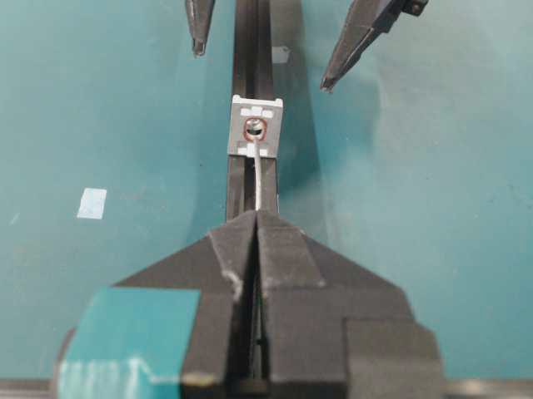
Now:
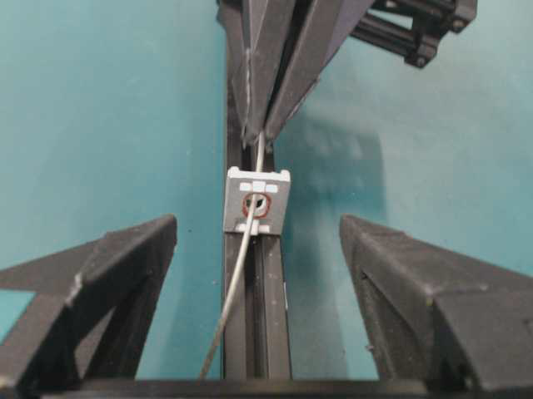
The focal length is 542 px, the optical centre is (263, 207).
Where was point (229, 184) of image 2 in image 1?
[232, 110]
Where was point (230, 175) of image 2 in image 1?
[233, 101]
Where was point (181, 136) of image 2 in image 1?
[196, 82]
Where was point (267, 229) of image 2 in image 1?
[265, 153]
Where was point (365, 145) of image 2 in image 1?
[364, 92]
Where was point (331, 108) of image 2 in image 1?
hidden
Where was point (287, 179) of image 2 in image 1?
[280, 106]
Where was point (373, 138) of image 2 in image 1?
[372, 86]
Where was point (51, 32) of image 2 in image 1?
out of view
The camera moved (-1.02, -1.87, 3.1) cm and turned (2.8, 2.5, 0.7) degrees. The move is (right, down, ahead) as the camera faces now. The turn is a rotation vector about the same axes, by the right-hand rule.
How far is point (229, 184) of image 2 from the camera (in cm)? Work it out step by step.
Match in image 1: (232, 110)
Lens distortion: small
With the camera's turn undone = (232, 110) rotated by (-2.8, -2.5, -0.7) degrees = (207, 137)
Disparity in y = 137 - 184 = -47 px
Pixels from centre = 137 - 207 = -70 px
Depth = (focal length * move down - pixels from centre * move ahead) / disparity = (542 * (-1.87) - (-70) * 3.1) / (-47) = (-1013.54 - (-217)) / (-47) = -796.54 / (-47) = 16.9 cm
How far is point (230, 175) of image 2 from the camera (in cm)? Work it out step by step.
Match in image 1: (233, 101)
Lens distortion: small
With the camera's turn undone = (233, 101) rotated by (-2.8, -2.5, -0.7) degrees = (208, 128)
Disparity in y = 128 - 175 = -47 px
Pixels from centre = 128 - 207 = -79 px
Depth = (focal length * move down - pixels from centre * move ahead) / disparity = (542 * (-1.87) - (-79) * 3.1) / (-47) = (-1013.54 - (-244.9)) / (-47) = -768.64 / (-47) = 16.4 cm
